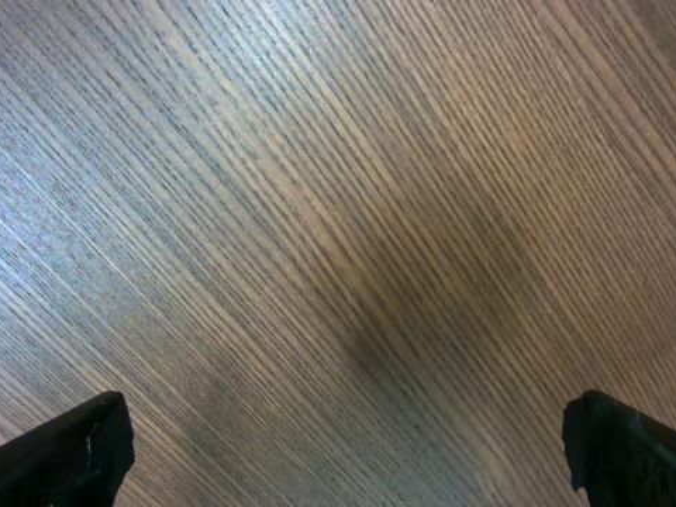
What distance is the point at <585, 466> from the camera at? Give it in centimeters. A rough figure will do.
9 centimeters
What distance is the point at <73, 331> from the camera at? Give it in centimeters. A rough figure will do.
15 centimeters
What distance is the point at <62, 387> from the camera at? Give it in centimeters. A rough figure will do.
16 centimeters
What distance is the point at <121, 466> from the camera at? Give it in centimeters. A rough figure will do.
9 centimeters
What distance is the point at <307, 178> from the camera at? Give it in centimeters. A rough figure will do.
14 centimeters
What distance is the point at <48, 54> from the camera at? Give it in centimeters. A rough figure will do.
14 centimeters
